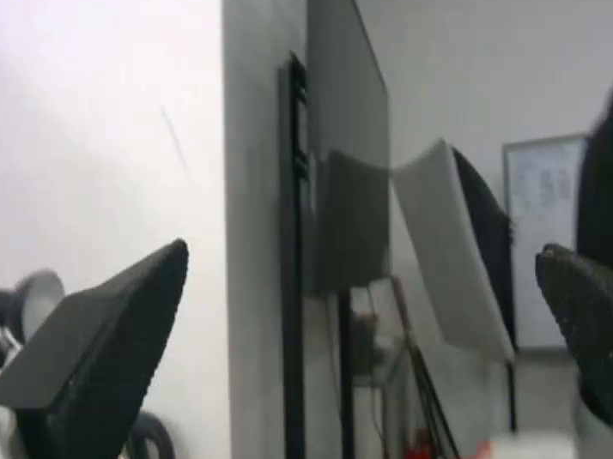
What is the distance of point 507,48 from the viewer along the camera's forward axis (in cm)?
225.2

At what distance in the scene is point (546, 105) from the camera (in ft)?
7.10

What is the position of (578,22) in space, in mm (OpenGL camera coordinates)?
(1411, 805, -2121)

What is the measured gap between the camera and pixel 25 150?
0.96m

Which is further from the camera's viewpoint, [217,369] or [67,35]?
[67,35]

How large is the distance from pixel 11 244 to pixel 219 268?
516mm

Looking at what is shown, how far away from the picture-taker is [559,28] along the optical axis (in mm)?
2153

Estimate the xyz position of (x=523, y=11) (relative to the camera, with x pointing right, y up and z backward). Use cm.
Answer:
(117.2, 88.2, -222.8)

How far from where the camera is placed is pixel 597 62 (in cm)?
206.1

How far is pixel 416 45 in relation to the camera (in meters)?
2.47

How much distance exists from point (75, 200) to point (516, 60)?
218.8cm

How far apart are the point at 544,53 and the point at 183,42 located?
204.9cm

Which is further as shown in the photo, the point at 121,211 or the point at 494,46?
the point at 494,46

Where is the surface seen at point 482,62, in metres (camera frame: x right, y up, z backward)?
(0.986, 0.699, -2.308)

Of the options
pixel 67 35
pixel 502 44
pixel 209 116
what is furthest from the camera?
pixel 502 44

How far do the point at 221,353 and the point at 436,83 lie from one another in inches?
79.02

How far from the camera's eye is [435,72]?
7.936 ft

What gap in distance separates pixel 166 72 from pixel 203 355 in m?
0.43

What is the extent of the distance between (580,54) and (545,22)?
220mm

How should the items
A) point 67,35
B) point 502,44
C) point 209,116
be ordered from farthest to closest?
1. point 502,44
2. point 67,35
3. point 209,116

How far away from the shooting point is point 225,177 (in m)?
0.83

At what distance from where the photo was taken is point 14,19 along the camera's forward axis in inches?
38.42

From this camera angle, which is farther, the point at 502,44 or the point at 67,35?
the point at 502,44
